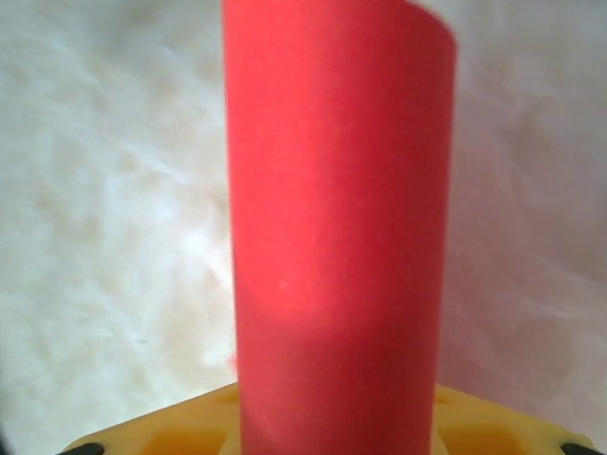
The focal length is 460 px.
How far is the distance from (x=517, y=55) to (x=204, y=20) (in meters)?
0.17

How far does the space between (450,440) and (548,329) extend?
0.09 meters

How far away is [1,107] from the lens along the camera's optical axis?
431 millimetres

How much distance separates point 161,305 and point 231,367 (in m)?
0.06

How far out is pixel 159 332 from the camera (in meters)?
0.27

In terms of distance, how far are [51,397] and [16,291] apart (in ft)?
0.33

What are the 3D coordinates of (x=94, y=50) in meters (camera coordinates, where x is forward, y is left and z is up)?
(0.330, 0.147, 0.125)

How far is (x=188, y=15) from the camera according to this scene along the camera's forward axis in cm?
26.4

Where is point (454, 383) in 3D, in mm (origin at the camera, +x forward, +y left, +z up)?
(158, -53, -55)

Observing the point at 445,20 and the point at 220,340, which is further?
the point at 220,340

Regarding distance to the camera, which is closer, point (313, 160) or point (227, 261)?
point (313, 160)

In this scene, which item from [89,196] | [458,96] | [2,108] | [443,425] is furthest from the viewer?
[2,108]

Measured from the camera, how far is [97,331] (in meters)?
0.31

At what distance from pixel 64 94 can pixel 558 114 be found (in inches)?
13.53

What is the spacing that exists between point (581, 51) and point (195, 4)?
0.675ft

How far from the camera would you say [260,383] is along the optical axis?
5.3 centimetres

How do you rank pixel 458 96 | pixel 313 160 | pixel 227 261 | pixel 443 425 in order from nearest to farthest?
pixel 313 160 < pixel 443 425 < pixel 458 96 < pixel 227 261

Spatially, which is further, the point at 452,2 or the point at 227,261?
the point at 227,261

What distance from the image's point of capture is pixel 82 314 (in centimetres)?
32.1

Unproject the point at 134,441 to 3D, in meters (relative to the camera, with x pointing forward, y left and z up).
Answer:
(0.068, 0.024, -0.031)

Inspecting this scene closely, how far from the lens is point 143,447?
2.66 inches

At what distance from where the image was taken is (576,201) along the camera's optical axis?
0.449 feet

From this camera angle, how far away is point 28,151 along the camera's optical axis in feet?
1.28
